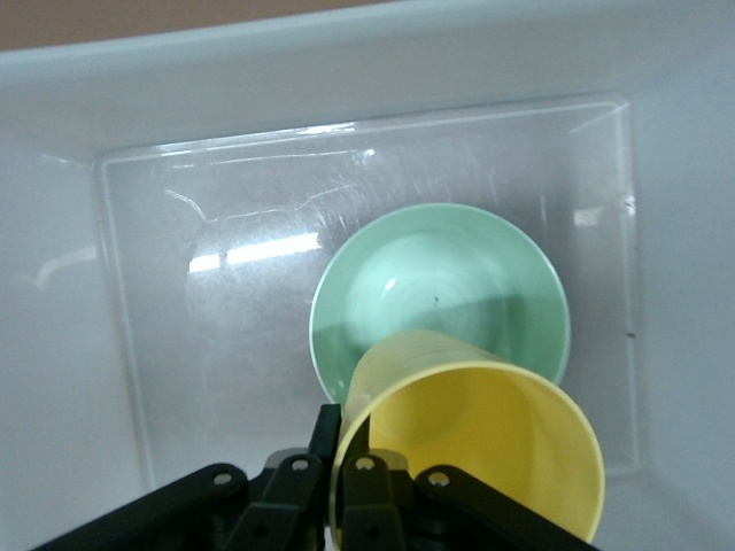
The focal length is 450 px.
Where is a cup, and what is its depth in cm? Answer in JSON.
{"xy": [482, 448], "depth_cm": 18.8}
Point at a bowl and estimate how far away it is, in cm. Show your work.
Position in the image: (448, 288)
Opposite edges: (312, 311), (562, 286)
Apparent size = √((562 − 312)² + (311 − 286)²) = 251 px
Actual size ≈ 13.1 cm
Depth = focal length × actual size / apparent size = 450 × 13.1 / 251 = 23.5 cm
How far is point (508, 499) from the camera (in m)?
0.102
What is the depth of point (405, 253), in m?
0.251
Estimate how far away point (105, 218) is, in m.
0.253
